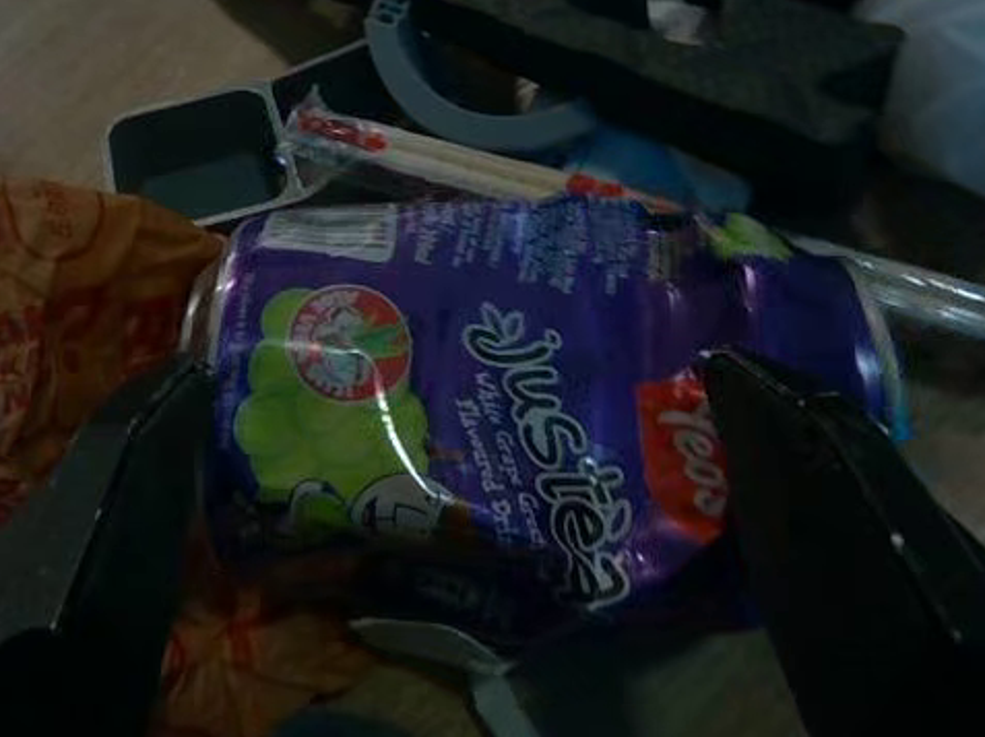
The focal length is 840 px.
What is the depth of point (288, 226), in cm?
13.4
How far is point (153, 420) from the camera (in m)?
0.086
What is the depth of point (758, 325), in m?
0.109
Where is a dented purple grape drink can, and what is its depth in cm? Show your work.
Location: (459, 378)
Edges: (544, 203), (544, 597)
Size in the image = 597 - 203 = 394 px
Actual size ≈ 5.8 cm
Depth = focal length · actual size / size in the image = 840 · 5.8 / 394 = 12.4 cm
